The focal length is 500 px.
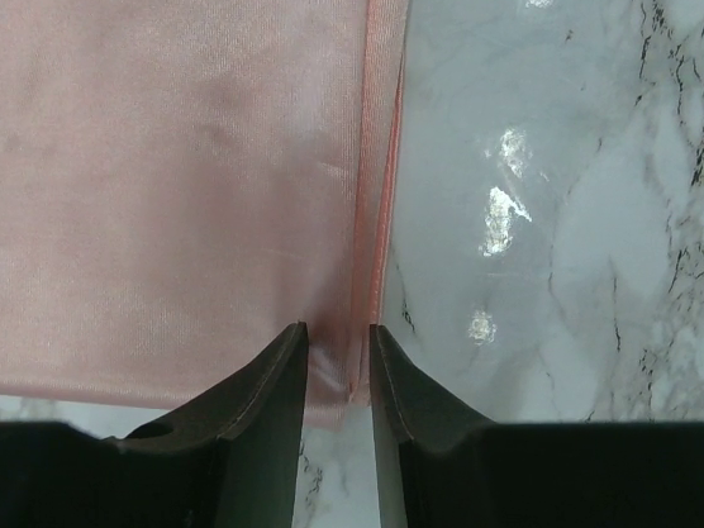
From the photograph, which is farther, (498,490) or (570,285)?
(570,285)

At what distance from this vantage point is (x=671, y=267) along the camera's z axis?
0.495 ft

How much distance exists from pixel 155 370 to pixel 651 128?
6.72 inches

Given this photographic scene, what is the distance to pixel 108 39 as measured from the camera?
0.449 ft

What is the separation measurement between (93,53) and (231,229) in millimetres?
61

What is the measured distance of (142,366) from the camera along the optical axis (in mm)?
167

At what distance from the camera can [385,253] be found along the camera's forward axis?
0.502 feet

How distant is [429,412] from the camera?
81 mm

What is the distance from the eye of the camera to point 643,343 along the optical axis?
0.16 metres

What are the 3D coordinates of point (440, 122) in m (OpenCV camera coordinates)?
(0.025, -0.040, 0.140)

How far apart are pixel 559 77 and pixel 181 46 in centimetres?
10.4

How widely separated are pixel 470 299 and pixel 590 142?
2.26 inches

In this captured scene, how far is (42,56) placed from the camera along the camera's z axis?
139 mm

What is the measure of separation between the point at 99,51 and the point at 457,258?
4.67 inches

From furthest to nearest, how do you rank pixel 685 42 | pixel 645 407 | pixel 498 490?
pixel 645 407, pixel 685 42, pixel 498 490

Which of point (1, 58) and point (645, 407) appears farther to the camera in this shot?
point (645, 407)

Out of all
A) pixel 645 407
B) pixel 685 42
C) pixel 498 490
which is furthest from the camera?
pixel 645 407

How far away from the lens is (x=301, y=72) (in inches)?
5.42

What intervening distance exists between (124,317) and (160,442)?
4.32 inches

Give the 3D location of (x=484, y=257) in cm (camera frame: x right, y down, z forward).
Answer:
(4.1, -0.2, 15.2)

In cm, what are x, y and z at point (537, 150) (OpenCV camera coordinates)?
(5.3, -3.3, 14.2)

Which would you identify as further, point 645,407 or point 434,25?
point 645,407

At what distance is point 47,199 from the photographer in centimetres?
15.3
